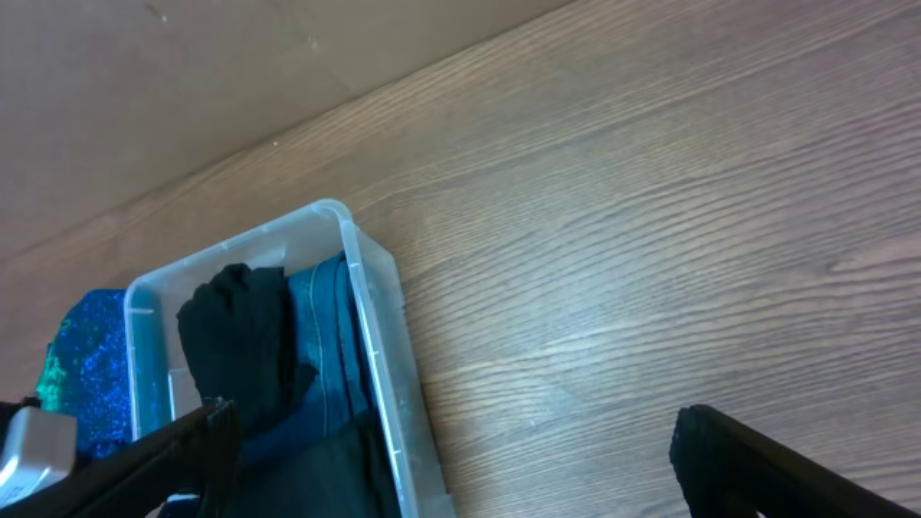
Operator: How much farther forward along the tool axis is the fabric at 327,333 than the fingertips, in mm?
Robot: Something like 326 millimeters.
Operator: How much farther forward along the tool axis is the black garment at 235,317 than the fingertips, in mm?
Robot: Something like 323 millimeters.
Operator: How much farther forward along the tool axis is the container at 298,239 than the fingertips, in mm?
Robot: Something like 364 millimeters.
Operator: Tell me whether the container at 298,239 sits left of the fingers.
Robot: yes
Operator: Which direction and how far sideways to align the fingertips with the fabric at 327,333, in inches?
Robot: About 5.2 inches left.
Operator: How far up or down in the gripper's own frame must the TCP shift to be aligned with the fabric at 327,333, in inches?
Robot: The up/down move of the end effector in its own frame that lines it up with the fabric at 327,333 is 7.7 inches down.
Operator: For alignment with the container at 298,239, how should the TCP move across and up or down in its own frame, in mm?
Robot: In the end effector's frame, pointing the fingers straight at the container at 298,239 calls for a shift of 162 millimeters left and 109 millimeters down.
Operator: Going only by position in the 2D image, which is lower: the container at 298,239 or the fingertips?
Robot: In the 2D image, the fingertips appear lower than the container at 298,239.
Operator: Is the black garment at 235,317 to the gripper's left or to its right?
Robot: For the black garment at 235,317, it's left.
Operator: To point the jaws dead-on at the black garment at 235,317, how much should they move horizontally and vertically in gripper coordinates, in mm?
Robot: It's 222 millimeters left and 175 millimeters down in the gripper's frame.
